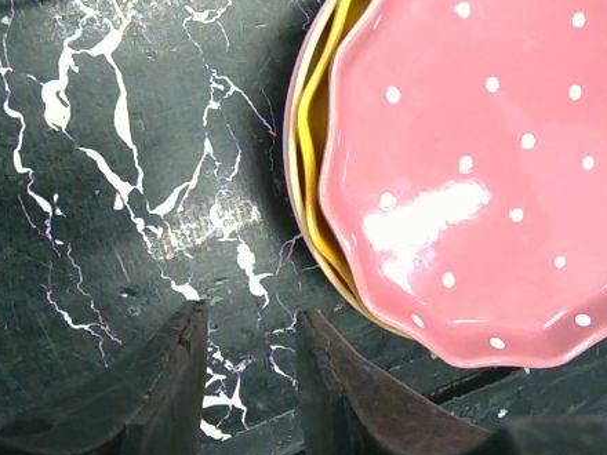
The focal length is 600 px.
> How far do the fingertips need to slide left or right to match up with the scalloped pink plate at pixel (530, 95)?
Right: 12.1 cm
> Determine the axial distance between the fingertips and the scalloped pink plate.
13.3 cm
